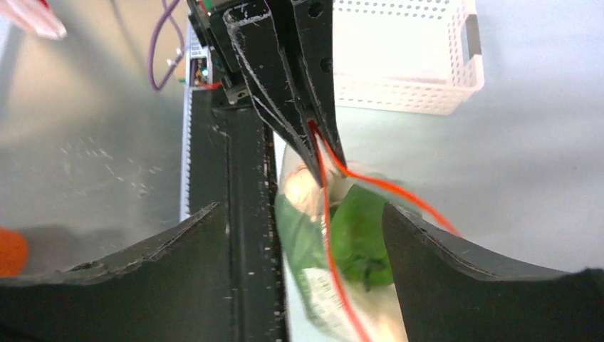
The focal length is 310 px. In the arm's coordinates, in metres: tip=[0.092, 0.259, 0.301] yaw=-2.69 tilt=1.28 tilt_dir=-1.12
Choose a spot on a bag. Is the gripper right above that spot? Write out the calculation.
Bag: at (314, 236)
Where the gripper would land: (305, 240)
Error right in the picture ≈ 0.007 m
Error up in the picture ≈ 0.002 m
Picture right, in the arm's axes = (cos(yaw), sin(yaw)) = (cos(-2.69), sin(-2.69)) = (-0.900, -0.436)
Picture up, in the arm's axes = (-sin(yaw), cos(yaw)) = (0.436, -0.900)
Move = error right × picture right + error up × picture up = 0.007 × (-0.900, -0.436) + 0.002 × (0.436, -0.900) = (-0.005, -0.005) m
Goal = tip + move = (0.092, 0.259) + (-0.005, -0.005) = (0.087, 0.254) m
Length of the move = √((-0.005)² + (-0.005)²) = 0.007 m
Lined up (within 0.02 m)? 0.007 < 0.02, so yes
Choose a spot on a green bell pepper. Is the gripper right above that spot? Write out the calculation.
Green bell pepper: at (360, 236)
Where the gripper would land: (305, 240)
Error right in the picture ≈ 0.038 m
Error up in the picture ≈ -0.001 m
Picture right, in the arm's axes = (cos(yaw), sin(yaw)) = (cos(-2.69), sin(-2.69)) = (-0.900, -0.436)
Picture up, in the arm's axes = (-sin(yaw), cos(yaw)) = (0.436, -0.900)
Move = error right × picture right + error up × picture up = 0.038 × (-0.900, -0.436) + (-0.001) × (0.436, -0.900) = (-0.035, -0.016) m
Goal = tip + move = (0.092, 0.259) + (-0.035, -0.016) = (0.057, 0.243) m
Length of the move = √((-0.035)² + (-0.016)²) = 0.038 m
Lined up (within 0.02 m)? 0.038 ≥ 0.02, so no
